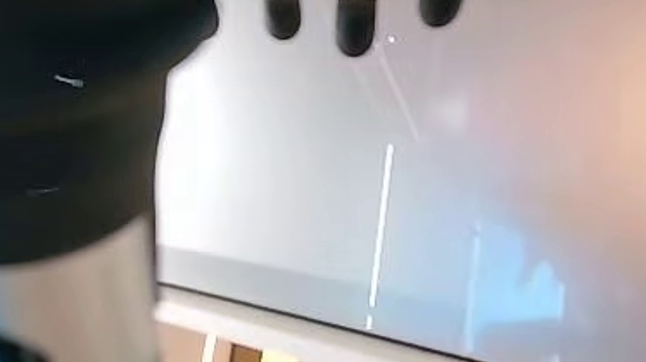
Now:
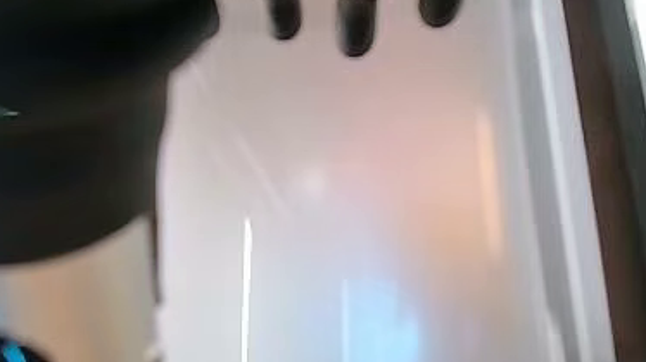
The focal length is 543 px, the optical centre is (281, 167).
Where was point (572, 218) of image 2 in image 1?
out of view
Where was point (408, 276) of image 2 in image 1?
[638, 209]
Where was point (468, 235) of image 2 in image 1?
out of view
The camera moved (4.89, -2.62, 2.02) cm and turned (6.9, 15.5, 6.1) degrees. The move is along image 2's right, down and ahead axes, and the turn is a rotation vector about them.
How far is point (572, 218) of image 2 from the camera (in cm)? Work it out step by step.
Match in image 1: out of view, so can't triangulate
Depth ≈ 42.3 cm
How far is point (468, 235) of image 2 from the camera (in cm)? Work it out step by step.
Match in image 1: out of view, so can't triangulate
Depth ≈ 42.3 cm
